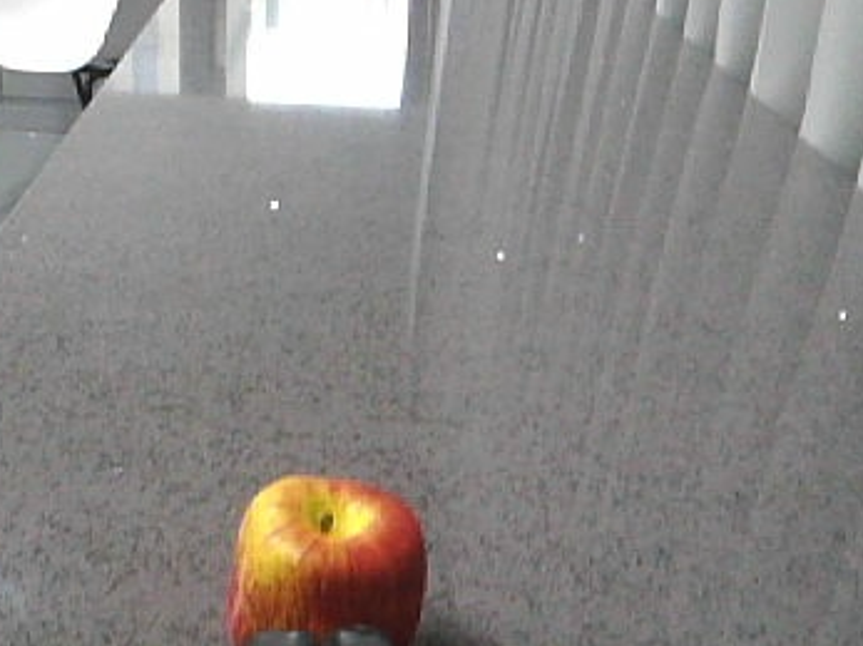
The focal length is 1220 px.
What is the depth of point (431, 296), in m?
0.765
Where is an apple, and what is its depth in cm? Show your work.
Location: (329, 557)
Endpoints: (235, 563), (427, 566)
Span in pixels = √((427 - 235)² + (566 - 563)²) = 192 px
Physical span ≈ 6.4 cm
Depth = focal length × physical span / span in pixels = 1220 × 6.4 / 192 = 40.7 cm
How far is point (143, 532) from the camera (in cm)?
52.0
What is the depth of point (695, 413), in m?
0.646
